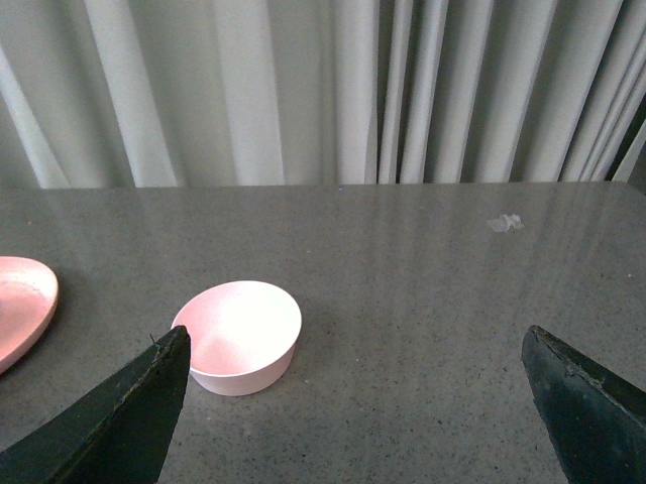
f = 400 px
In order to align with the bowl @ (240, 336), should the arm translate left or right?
Left.
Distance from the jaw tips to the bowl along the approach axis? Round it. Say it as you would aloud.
Nine inches.
